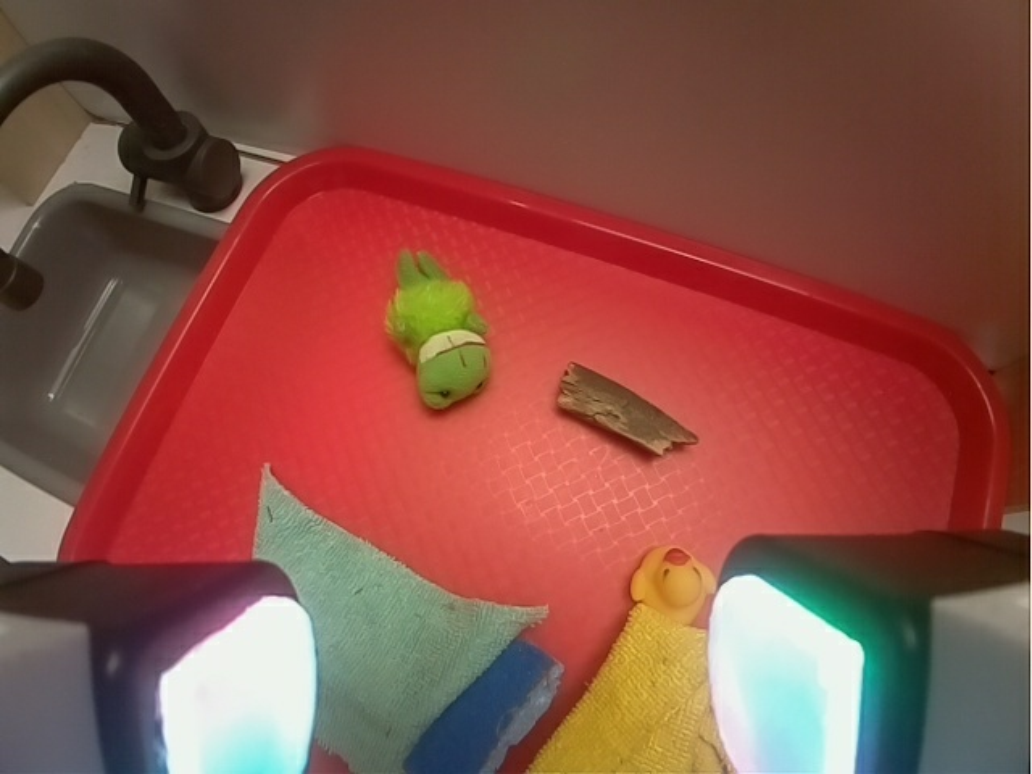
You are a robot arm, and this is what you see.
The wood chip width, in cm? 2.0 cm
Next: overall length of the wood chip. (Unit: cm) 6.2 cm
What's the physical length of the green plush toy, in cm? 7.6 cm
